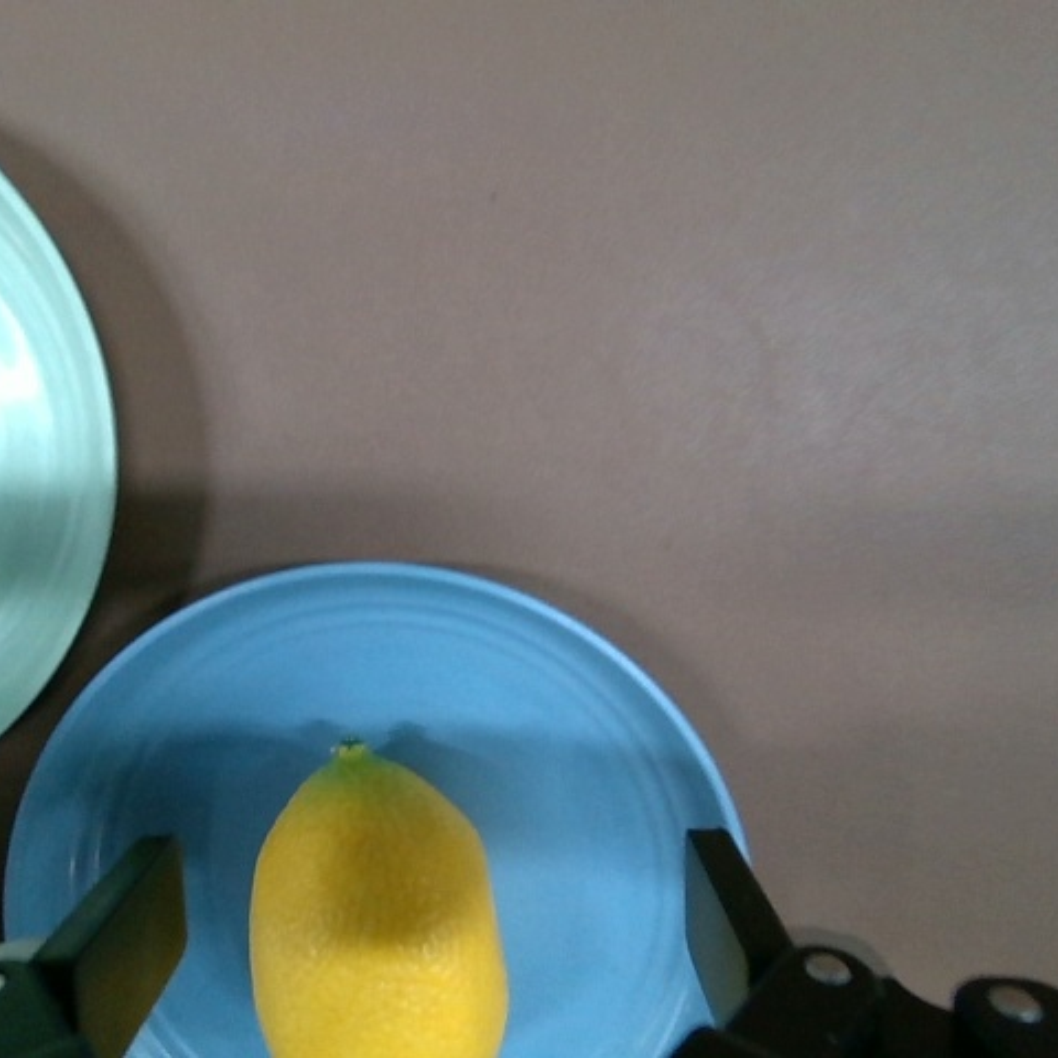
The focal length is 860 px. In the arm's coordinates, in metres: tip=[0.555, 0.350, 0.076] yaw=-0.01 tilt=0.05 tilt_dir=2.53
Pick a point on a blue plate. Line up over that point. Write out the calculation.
Blue plate: pixel (510, 662)
Going straight down, the gripper lands at: (461, 731)
Gap right in the picture: about 0.014 m
Gap up in the picture: about 0.020 m
Picture right, in the arm's axes = (cos(yaw), sin(yaw)) = (cos(-0.01), sin(-0.01)) = (1.000, -0.010)
Picture up, in the arm's axes = (-sin(yaw), cos(yaw)) = (0.010, 1.000)
Move = gap right * picture right + gap up * picture up = 0.014 * (1.000, -0.010) + 0.020 * (0.010, 1.000) = (0.014, 0.020) m
Goal = tip + move = (0.555, 0.350) + (0.014, 0.020) = (0.569, 0.370) m
Length of the move = sqrt(0.014^2 + 0.020^2) = 0.024 m
Lined up before moving (within 0.02 m)? 0.024 >= 0.02, so no
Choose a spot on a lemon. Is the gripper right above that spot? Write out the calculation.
Lemon: pixel (378, 909)
Going straight down, the gripper lands at: (461, 731)
Gap right in the picture: about -0.015 m
Gap up in the picture: about -0.022 m
Picture right, in the arm's axes = (cos(yaw), sin(yaw)) = (cos(-0.01), sin(-0.01)) = (1.000, -0.010)
Picture up, in the arm's axes = (-sin(yaw), cos(yaw)) = (0.010, 1.000)
Move = gap right * picture right + gap up * picture up = -0.015 * (1.000, -0.010) + (-0.022) * (0.010, 1.000) = (-0.015, -0.022) m
Goal = tip + move = (0.555, 0.350) + (-0.015, -0.022) = (0.540, 0.328) m
Length of the move = sqrt((-0.015)^2 + (-0.022)^2) = 0.027 m
Lined up (within 0.02 m)? 0.027 >= 0.02, so no
